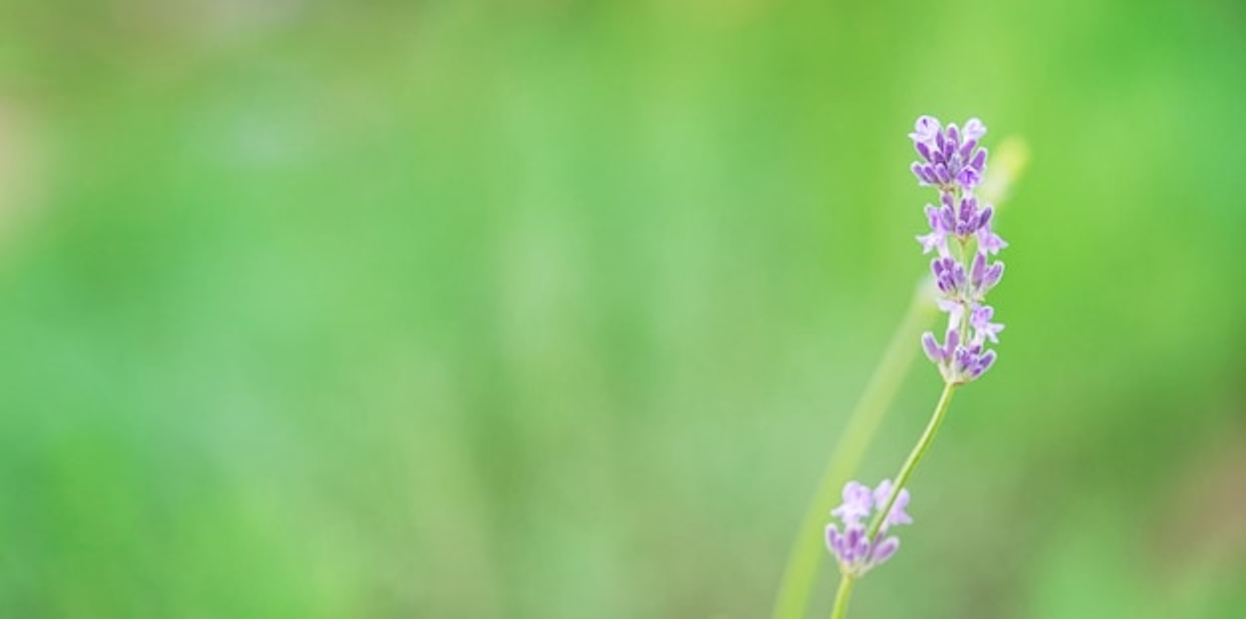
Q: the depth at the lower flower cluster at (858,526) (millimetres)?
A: 330 millimetres
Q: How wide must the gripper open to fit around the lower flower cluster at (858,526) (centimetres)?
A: 1.1 centimetres
